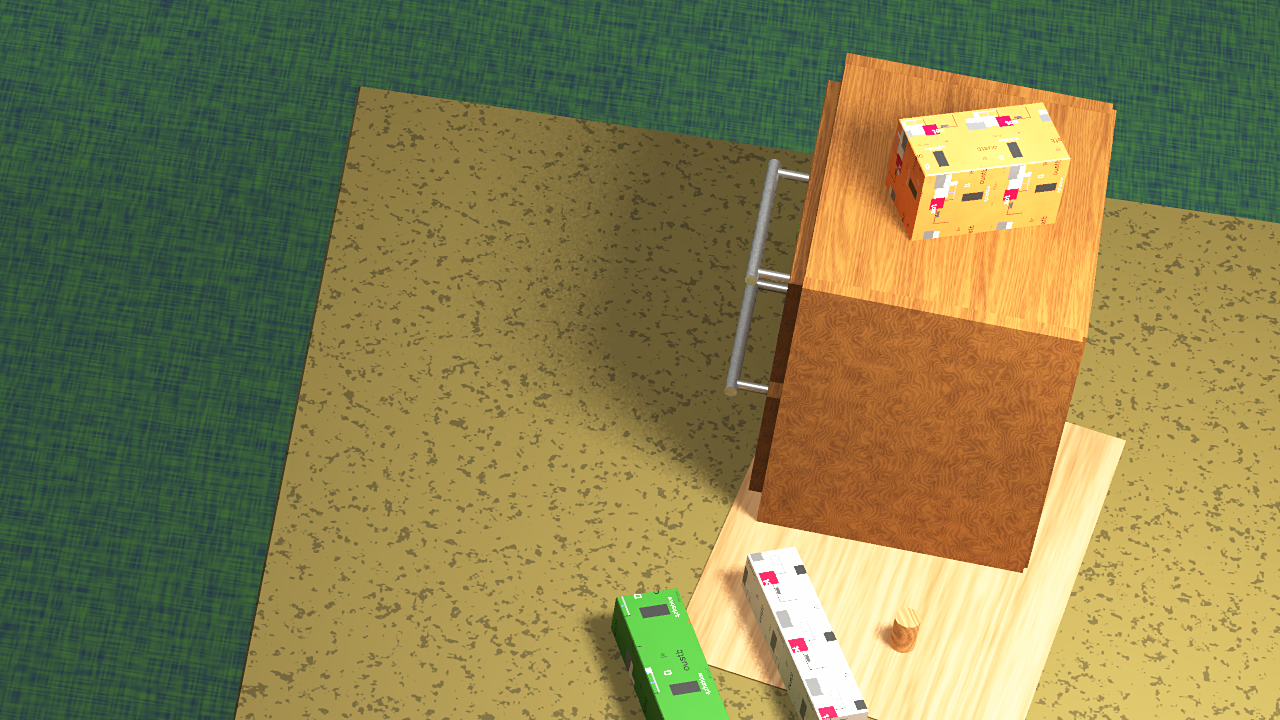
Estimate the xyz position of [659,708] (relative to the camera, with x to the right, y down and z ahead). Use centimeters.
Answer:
(1.5, 27.5, 387.9)

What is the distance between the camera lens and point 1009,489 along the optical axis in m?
4.009

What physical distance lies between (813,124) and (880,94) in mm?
1536

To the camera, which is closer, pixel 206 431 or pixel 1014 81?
pixel 206 431

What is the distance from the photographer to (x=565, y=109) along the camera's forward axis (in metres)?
5.562

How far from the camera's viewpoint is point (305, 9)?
18.466 ft

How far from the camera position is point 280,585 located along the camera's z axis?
3974 millimetres

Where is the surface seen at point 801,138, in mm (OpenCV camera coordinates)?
(183, -251, 5574)

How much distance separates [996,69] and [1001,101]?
5.363ft

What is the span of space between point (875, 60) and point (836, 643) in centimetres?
49.8

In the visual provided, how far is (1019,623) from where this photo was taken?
403.6 centimetres

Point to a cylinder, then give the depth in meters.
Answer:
(905, 630), 3.979 meters

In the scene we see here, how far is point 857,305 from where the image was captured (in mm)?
3891

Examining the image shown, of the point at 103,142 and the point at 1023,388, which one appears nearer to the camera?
the point at 1023,388

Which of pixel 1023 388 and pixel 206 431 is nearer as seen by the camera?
pixel 1023 388

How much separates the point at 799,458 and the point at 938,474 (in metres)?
0.114

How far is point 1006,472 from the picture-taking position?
157.33 inches

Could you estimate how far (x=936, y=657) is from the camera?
400.0 centimetres
